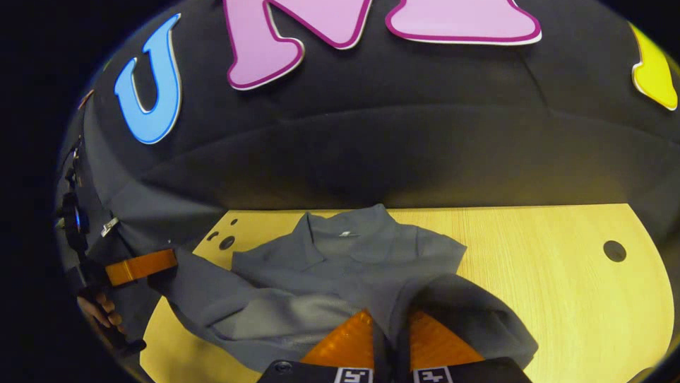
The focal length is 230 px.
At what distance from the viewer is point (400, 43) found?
17.9cm

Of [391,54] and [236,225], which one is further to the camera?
[236,225]

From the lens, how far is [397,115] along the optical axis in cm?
25.9

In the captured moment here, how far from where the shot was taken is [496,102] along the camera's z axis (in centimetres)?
19.4

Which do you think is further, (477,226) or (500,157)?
(477,226)

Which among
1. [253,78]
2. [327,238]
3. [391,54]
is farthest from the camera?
[327,238]

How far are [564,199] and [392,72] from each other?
39.4cm

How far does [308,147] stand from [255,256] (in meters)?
0.274

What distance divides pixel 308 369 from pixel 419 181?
340 millimetres

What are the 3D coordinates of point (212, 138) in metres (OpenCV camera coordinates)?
(-0.255, -0.120, 0.386)

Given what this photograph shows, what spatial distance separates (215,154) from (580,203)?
0.759 metres

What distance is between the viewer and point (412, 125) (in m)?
0.265

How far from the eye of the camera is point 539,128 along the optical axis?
0.192m

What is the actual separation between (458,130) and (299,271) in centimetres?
34.9

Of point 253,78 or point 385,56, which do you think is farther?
point 253,78

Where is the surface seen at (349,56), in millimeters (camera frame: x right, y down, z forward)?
(1, -168, 208)

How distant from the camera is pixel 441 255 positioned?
289mm

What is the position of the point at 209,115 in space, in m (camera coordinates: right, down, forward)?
(-0.239, -0.155, 0.334)

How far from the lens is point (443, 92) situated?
21.2cm

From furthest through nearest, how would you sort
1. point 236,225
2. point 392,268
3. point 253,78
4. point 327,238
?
point 236,225 > point 327,238 > point 392,268 > point 253,78

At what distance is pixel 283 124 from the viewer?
31.9 centimetres

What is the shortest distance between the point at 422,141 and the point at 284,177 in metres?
0.271

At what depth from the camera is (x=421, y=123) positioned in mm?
257
